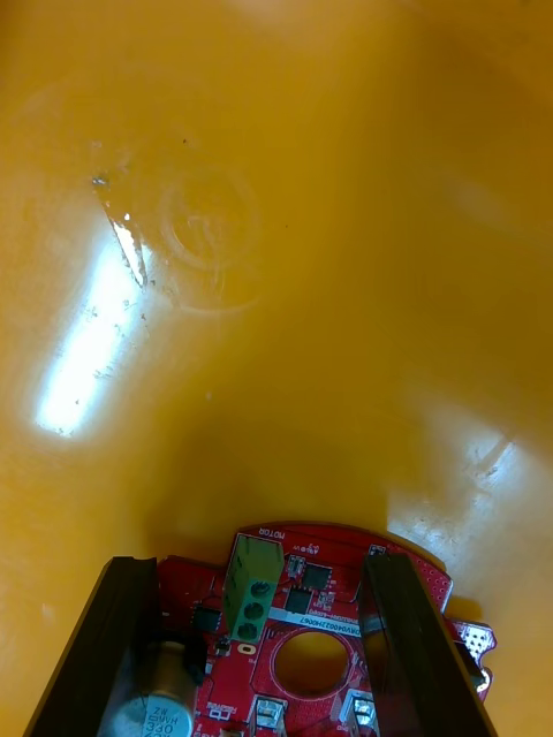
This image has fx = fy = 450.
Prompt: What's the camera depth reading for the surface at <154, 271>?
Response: 88 millimetres

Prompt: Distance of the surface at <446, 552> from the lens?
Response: 107 millimetres

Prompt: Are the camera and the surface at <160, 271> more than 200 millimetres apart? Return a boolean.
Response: false

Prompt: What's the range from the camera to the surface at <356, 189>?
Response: 83 millimetres

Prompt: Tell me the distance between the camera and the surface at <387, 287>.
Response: 88 millimetres

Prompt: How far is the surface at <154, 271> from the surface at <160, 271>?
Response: 1 millimetre

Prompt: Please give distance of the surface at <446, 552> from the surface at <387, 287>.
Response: 66 millimetres

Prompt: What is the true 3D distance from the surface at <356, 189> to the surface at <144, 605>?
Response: 90 millimetres

